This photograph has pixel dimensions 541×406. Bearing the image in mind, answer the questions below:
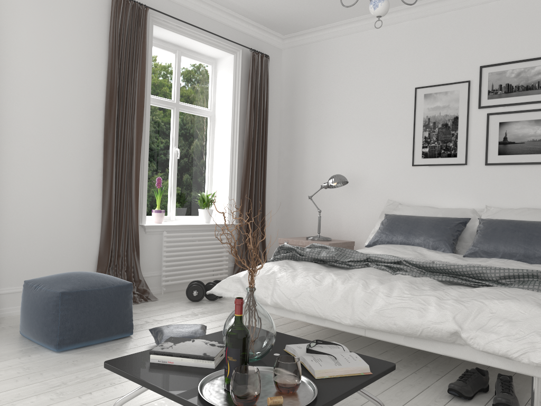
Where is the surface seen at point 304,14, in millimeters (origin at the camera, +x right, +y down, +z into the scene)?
(376, -2085, 5173)

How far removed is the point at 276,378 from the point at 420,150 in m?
3.76

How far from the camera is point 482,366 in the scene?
111 inches

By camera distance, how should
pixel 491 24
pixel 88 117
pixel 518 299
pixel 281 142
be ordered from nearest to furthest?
pixel 518 299 < pixel 88 117 < pixel 491 24 < pixel 281 142

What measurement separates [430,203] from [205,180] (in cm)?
253

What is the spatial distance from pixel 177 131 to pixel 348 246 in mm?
2244

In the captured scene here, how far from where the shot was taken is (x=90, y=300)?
2.87 m

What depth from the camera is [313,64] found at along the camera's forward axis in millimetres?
5679

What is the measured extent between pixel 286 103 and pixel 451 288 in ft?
12.7

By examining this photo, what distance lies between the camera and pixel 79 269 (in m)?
4.00

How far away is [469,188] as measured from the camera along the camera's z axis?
14.7 ft

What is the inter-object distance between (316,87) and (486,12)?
1.97m

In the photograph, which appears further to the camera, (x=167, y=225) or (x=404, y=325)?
(x=167, y=225)

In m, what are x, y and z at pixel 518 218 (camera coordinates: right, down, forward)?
(2.07, 0.13, 3.91)

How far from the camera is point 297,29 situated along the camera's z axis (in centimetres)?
564

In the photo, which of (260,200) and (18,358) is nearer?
(18,358)

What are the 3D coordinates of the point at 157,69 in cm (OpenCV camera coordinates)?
(-120, -141, 497)

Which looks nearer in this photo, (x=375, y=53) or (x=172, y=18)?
(x=172, y=18)

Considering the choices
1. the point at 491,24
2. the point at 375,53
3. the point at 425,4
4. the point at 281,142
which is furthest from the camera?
the point at 281,142

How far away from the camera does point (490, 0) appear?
438 centimetres

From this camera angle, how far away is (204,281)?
16.7ft

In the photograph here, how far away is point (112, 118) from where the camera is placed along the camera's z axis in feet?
13.5

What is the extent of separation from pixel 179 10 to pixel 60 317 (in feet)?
10.7
